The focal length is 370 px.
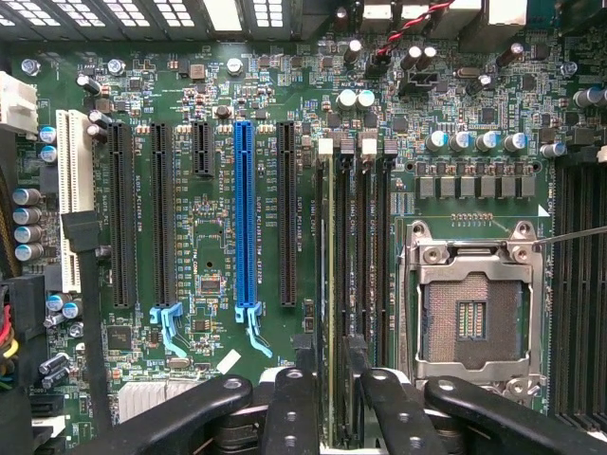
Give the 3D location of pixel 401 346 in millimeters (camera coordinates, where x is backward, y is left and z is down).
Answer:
(-194, -52, 60)

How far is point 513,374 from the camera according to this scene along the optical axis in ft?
0.635

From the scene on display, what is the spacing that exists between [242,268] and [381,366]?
88mm

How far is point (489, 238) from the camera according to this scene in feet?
0.637

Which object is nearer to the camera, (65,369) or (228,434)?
(228,434)

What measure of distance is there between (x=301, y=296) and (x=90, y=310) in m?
0.103

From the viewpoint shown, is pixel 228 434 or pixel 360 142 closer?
pixel 228 434

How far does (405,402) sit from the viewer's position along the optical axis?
9.1 cm

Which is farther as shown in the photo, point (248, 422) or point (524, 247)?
point (524, 247)

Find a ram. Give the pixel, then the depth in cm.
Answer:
(331,284), 19.1 cm

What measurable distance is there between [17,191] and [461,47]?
23.0 cm

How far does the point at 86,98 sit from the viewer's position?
185mm

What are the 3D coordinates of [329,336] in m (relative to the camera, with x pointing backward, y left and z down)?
(-0.169, -0.012, 0.047)

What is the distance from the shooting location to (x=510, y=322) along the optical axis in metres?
0.194

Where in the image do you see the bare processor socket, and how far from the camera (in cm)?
(470, 317), 19.4 cm

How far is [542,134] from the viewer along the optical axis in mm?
191

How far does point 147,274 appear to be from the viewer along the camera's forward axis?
0.191 m

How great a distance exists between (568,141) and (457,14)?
0.089m

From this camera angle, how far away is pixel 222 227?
7.50 inches
